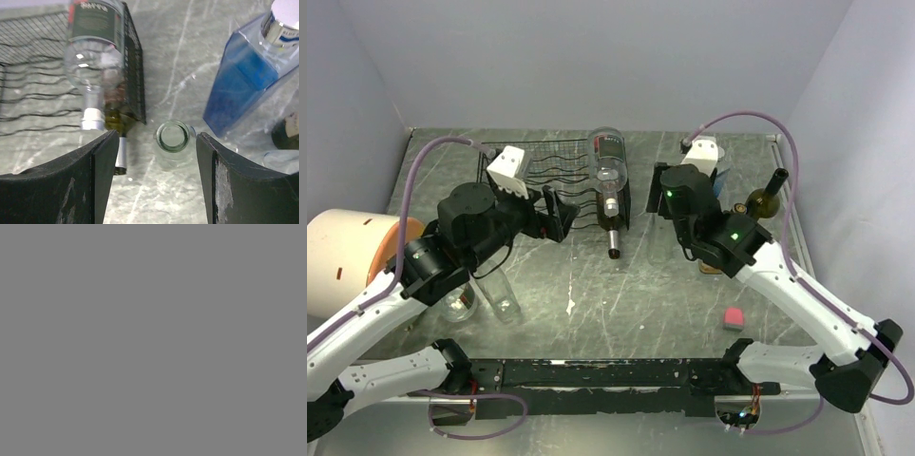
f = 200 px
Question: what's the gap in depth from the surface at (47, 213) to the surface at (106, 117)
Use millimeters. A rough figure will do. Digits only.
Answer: 337

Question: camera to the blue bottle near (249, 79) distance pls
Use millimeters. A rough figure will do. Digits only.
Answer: 187

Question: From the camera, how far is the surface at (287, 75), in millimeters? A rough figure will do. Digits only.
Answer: 171

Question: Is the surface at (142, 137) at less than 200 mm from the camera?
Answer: No.

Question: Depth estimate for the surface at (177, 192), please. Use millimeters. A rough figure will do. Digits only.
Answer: 399

